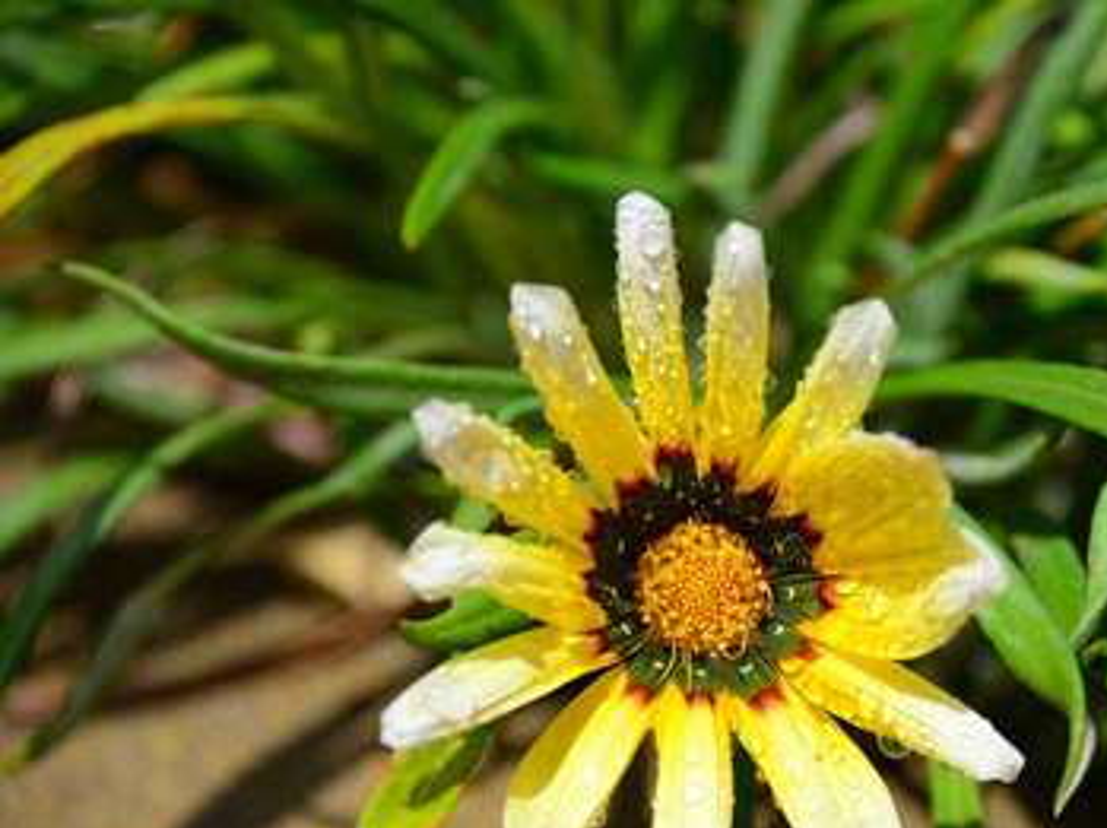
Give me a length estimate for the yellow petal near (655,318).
25 millimetres.
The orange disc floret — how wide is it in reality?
14 millimetres.
